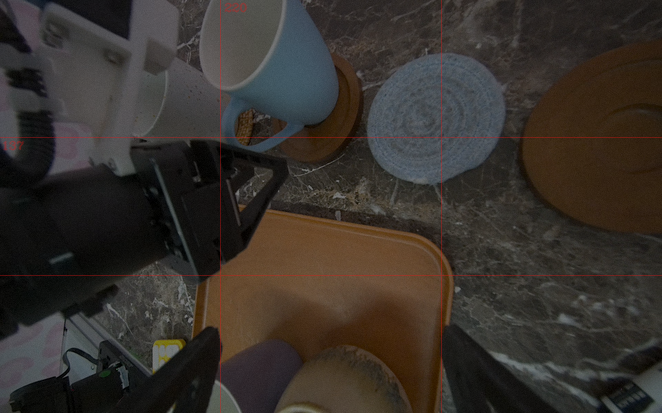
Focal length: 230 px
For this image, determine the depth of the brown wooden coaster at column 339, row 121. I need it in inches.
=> 9 inches
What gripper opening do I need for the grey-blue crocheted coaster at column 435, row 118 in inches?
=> 4 inches
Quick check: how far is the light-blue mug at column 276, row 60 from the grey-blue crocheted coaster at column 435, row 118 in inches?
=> 5 inches
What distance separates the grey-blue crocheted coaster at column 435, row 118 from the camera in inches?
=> 8 inches
